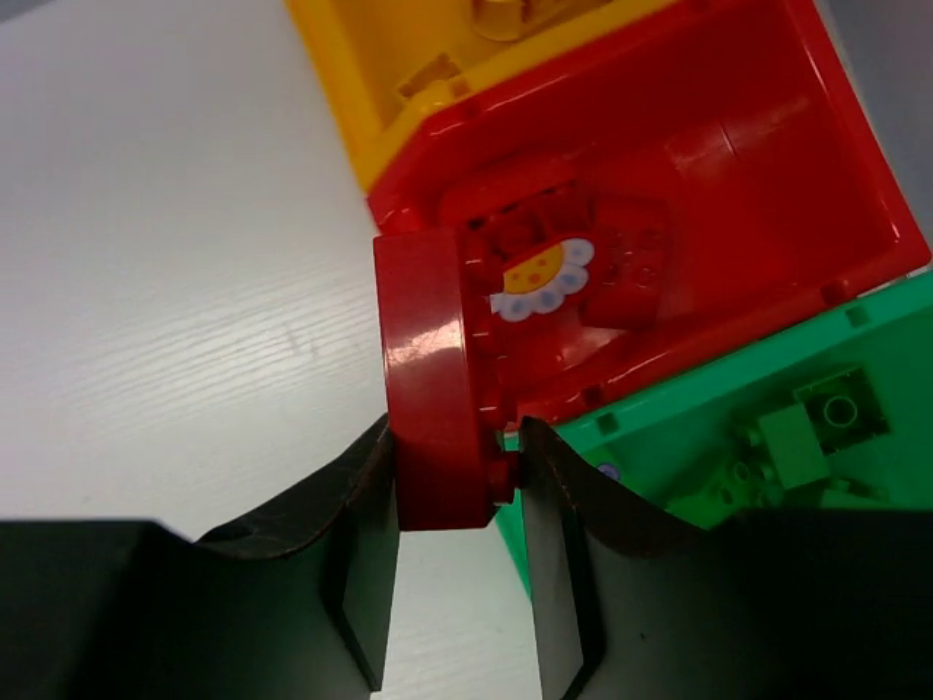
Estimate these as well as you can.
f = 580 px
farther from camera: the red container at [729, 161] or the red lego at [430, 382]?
red container
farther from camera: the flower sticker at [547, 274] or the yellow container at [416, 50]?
yellow container
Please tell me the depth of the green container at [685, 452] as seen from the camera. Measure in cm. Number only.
25.9
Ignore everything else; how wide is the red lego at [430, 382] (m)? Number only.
0.026
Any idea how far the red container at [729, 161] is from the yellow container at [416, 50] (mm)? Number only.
158
